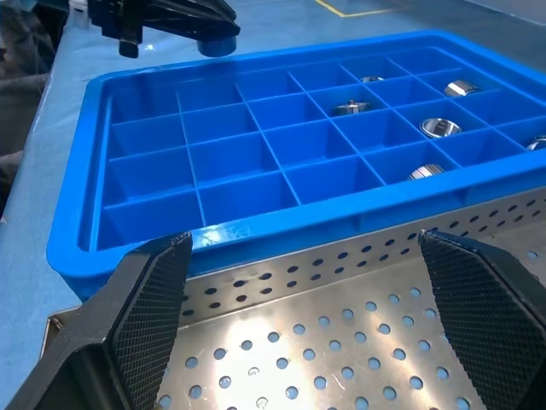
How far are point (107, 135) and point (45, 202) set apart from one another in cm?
8.8

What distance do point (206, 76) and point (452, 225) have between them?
0.784ft

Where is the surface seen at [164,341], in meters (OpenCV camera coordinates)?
(-0.024, 0.033, 0.079)

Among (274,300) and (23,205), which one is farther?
(23,205)

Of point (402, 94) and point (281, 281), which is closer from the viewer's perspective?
point (281, 281)

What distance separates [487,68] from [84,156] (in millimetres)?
356

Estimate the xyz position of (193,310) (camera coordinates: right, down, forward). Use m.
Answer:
(-0.040, 0.059, 0.182)

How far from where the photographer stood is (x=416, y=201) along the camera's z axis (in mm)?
177

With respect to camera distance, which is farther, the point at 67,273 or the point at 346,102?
the point at 346,102

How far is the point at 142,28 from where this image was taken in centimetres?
22.9

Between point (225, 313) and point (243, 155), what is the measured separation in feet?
0.385

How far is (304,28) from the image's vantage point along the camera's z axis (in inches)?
22.97

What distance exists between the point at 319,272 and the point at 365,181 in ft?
0.246

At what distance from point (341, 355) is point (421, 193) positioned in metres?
0.096

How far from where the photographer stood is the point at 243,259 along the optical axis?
0.563 feet

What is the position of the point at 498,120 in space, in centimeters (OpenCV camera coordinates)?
(21.3, -7.3, 30.7)

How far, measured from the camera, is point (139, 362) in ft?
0.216

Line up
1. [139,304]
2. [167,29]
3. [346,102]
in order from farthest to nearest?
[346,102]
[167,29]
[139,304]

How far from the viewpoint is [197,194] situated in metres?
0.198

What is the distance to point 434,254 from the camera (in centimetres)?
9.5

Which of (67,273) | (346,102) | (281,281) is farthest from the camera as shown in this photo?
(346,102)

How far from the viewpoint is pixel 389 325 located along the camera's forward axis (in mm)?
189

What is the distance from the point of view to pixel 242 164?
263 mm
